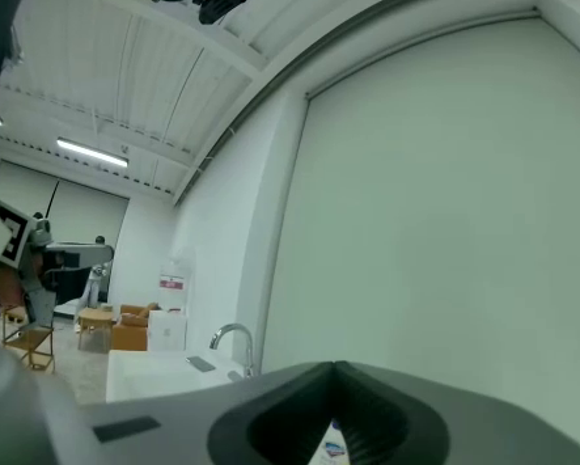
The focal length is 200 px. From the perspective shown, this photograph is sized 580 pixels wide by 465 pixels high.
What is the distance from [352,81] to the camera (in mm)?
1105

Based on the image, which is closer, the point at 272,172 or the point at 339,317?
the point at 339,317

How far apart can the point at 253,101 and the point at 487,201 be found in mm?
2163

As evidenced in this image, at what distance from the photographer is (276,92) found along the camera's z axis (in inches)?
61.49

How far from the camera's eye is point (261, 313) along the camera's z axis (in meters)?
0.936

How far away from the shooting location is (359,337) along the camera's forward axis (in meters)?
0.551

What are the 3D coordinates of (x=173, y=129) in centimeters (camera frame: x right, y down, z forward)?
(-161.4, -142.5, 250.4)

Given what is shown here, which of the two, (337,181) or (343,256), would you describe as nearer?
(343,256)

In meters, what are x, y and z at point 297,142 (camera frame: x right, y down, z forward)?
(0.038, -0.599, 1.286)

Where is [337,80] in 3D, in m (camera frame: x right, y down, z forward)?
(0.283, -1.084, 1.224)

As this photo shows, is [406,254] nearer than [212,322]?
Yes

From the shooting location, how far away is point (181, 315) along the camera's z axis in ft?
5.237

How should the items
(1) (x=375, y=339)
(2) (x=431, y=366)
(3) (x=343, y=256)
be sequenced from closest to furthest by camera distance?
(2) (x=431, y=366) < (1) (x=375, y=339) < (3) (x=343, y=256)

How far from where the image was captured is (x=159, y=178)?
13.014ft

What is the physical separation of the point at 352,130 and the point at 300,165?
1.203 ft

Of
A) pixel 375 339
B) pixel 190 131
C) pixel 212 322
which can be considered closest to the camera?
pixel 375 339

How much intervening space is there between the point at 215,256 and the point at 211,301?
303 mm

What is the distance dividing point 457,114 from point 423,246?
21.08 inches

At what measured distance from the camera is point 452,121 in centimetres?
53.5

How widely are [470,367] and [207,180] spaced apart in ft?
9.329

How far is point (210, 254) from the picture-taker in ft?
4.645

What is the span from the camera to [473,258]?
377mm

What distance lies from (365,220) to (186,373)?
95.1cm
